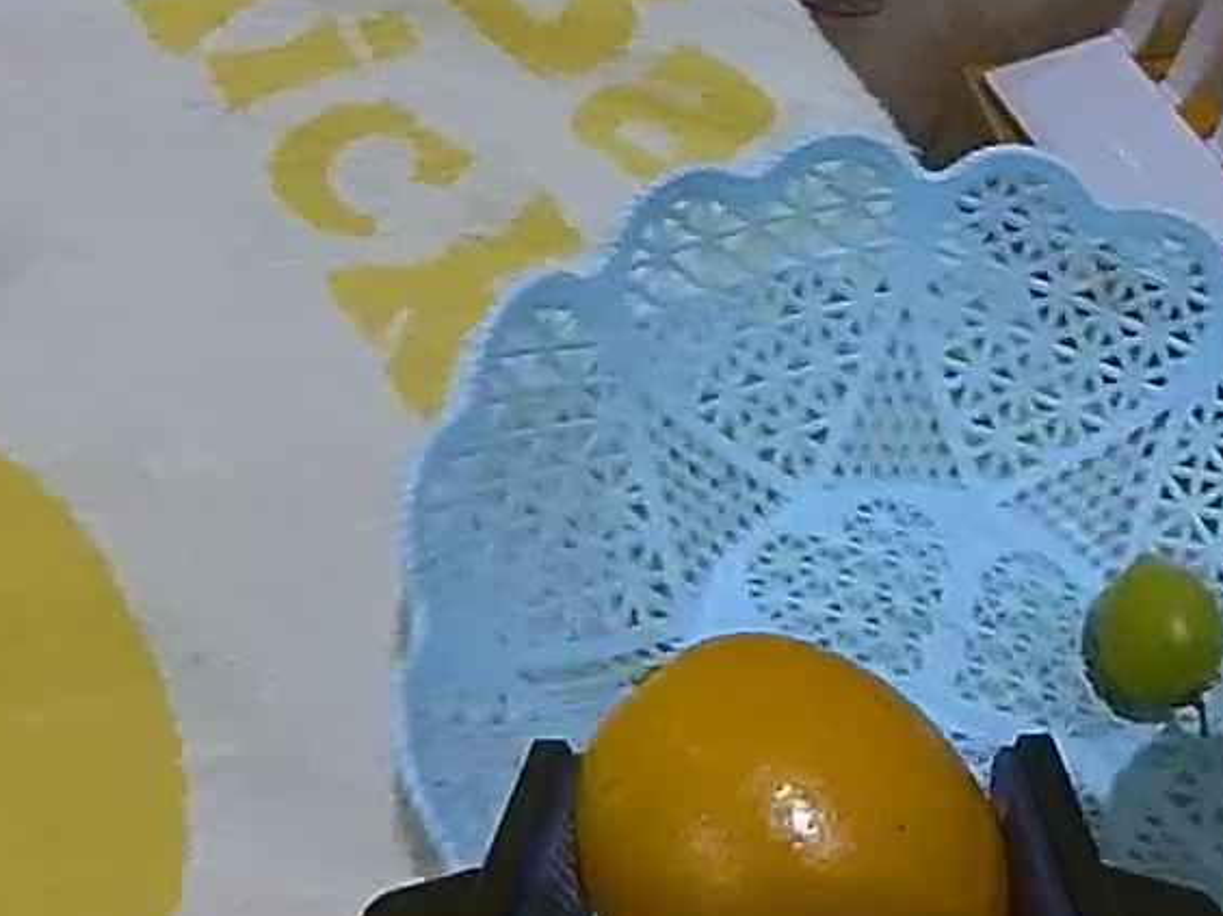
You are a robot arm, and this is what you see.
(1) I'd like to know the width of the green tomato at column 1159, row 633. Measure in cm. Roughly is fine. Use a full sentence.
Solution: Measured across, the green tomato at column 1159, row 633 comes to 3 cm.
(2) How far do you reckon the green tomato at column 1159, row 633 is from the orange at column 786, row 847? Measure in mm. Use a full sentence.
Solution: A straight line from the green tomato at column 1159, row 633 to the orange at column 786, row 847 would be 187 mm long.
